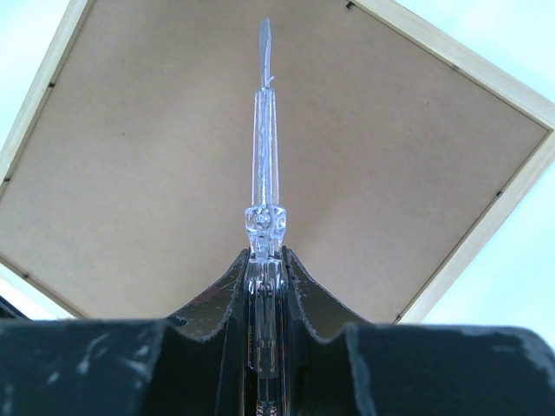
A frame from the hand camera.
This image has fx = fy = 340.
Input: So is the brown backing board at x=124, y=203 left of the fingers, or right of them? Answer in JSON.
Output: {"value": "left"}
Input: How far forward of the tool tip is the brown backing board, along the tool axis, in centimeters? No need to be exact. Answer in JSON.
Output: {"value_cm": 13}
